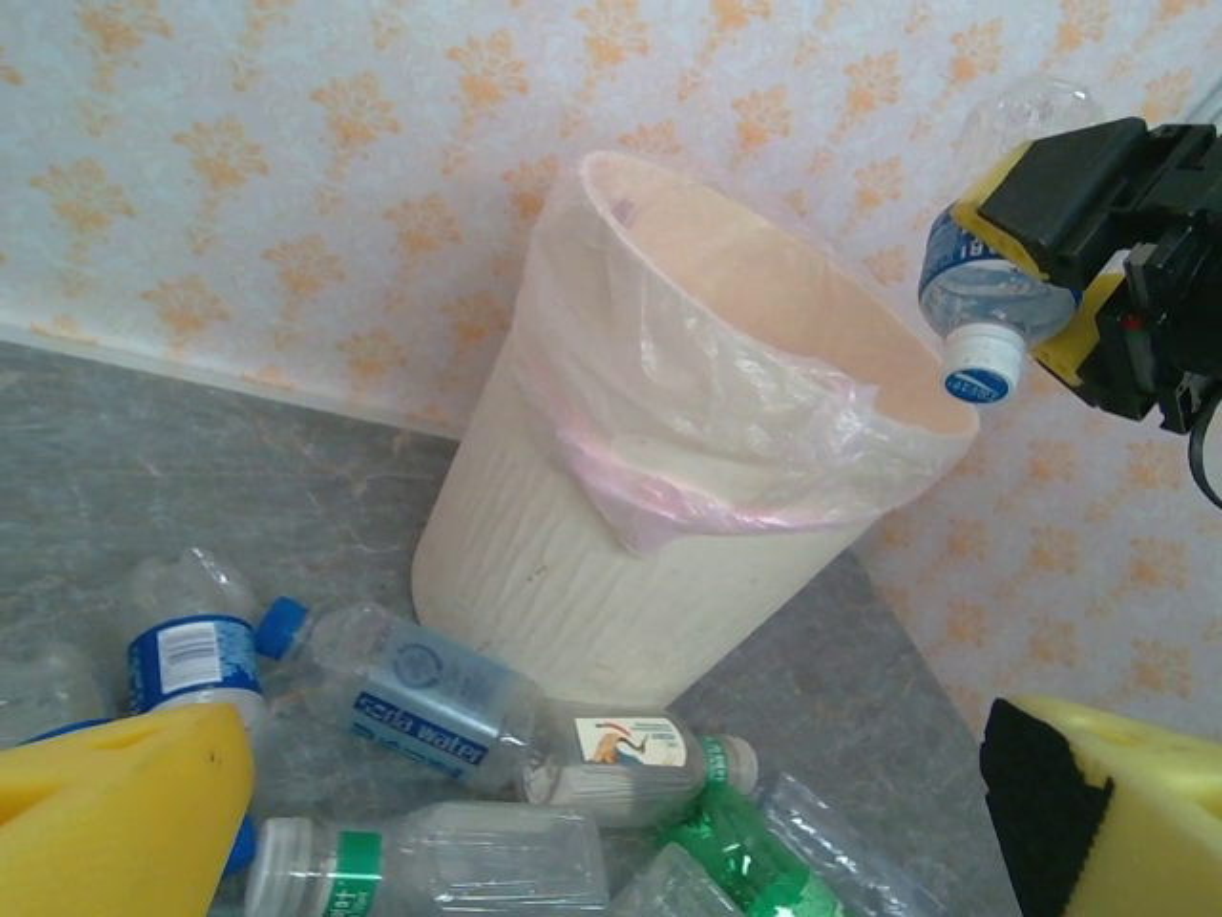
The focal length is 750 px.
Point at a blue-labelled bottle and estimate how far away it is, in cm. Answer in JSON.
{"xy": [371, 673], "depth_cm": 39.2}
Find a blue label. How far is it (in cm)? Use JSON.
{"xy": [201, 650], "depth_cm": 35.3}
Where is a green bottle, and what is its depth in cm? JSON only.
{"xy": [728, 839], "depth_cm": 43.2}
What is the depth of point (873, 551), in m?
0.953
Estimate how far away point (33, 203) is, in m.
0.493
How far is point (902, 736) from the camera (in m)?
0.673
